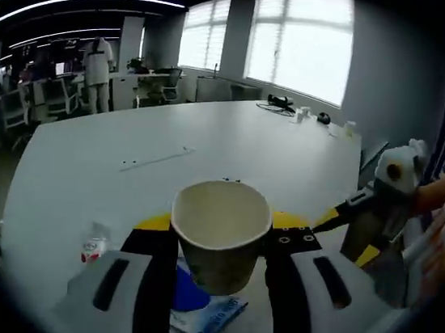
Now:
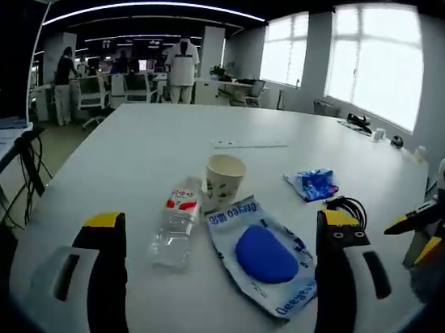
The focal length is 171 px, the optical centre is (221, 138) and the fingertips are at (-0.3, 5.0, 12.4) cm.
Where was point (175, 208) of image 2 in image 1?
[86, 263]
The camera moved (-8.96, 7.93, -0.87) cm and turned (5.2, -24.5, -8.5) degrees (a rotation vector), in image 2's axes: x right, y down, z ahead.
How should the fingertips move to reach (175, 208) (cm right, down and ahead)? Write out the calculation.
Match in image 1: (86, 263)
Lens distortion: too large to triangulate
Depth by eye ≈ 21.3 cm
Right of the camera ≈ -6.3 cm
Down from the camera ≈ 9.6 cm
From the fingertips = (right, down, depth) - fingertips = (-6.3, 9.6, 21.3) - (-0.3, 5.0, 12.4) = (-6.0, 4.6, 8.9) cm
Between the fingers? no
